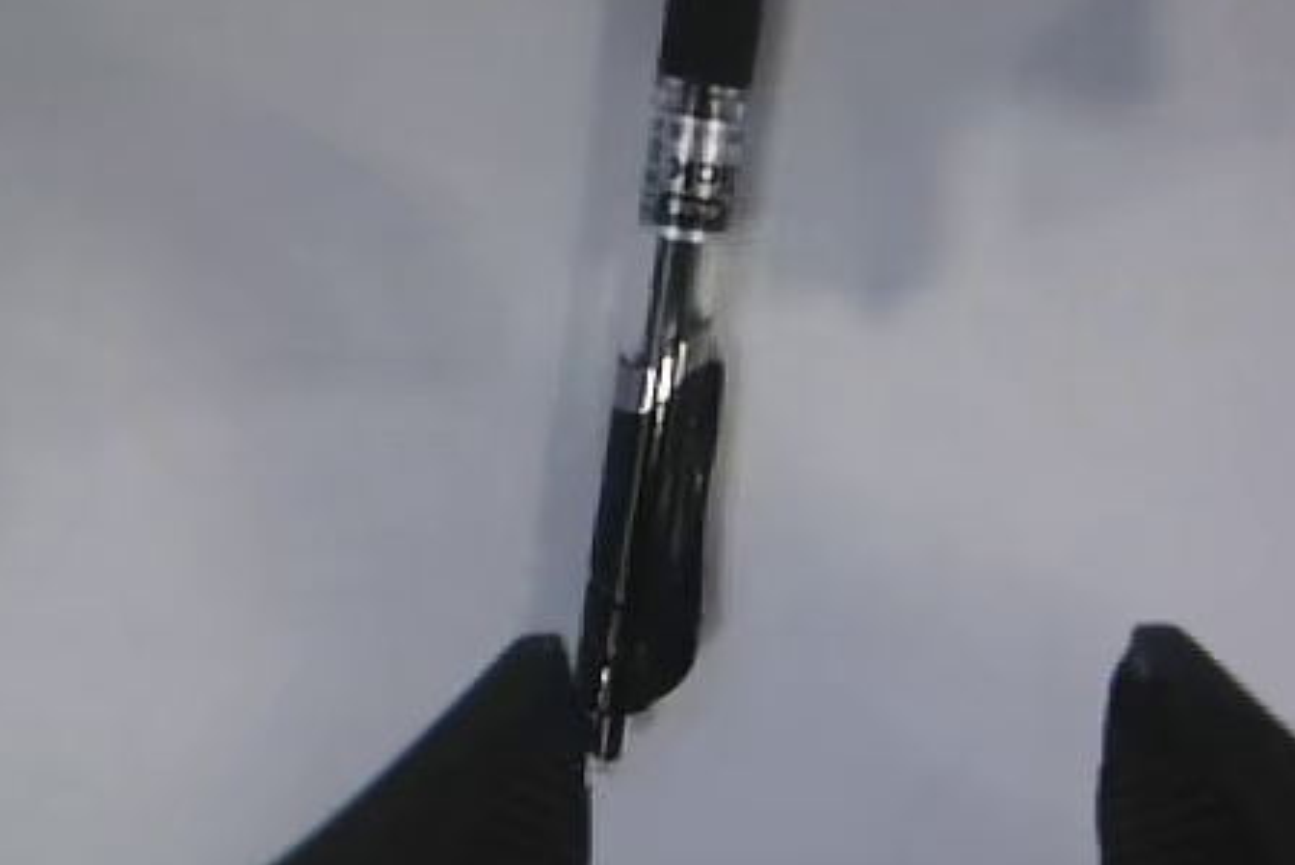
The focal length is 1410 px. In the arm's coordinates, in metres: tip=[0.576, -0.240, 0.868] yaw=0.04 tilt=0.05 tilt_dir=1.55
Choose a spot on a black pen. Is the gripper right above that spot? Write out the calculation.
Black pen: pixel (643, 617)
Going straight down, the gripper lands at: (823, 355)
Gap right in the image ≈ -0.024 m
Gap up in the image ≈ -0.033 m
Image right, in the arm's axes = (cos(yaw), sin(yaw)) = (cos(0.04), sin(0.04)) = (0.999, 0.040)
Image up, in the arm's axes = (-sin(yaw), cos(yaw)) = (-0.040, 0.999)
Move = gap right × image right + gap up × image up = -0.024 × (0.999, 0.040) + (-0.033) × (-0.040, 0.999) = (-0.023, -0.034) m
New position = tip + move = (0.576, -0.240) + (-0.023, -0.034) = (0.553, -0.274) m
Length of the move = √((-0.023)² + (-0.034)²) = 0.041 m
Lined up (within 0.02 m)? 0.041 ≥ 0.02, so no
